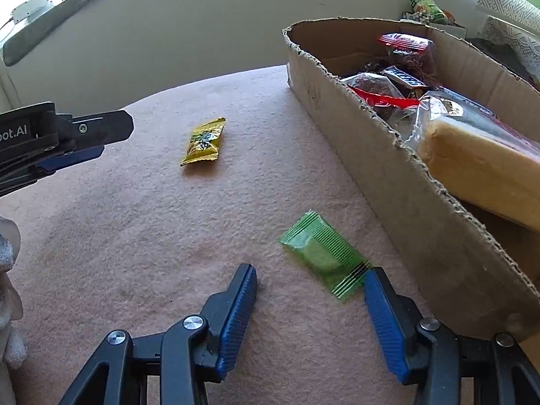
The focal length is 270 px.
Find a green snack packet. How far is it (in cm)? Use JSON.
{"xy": [314, 240], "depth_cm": 13.3}
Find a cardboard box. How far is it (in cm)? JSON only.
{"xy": [490, 275], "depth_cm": 6.5}
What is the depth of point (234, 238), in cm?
13.5
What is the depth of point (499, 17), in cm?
64.8
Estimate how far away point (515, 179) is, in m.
0.09
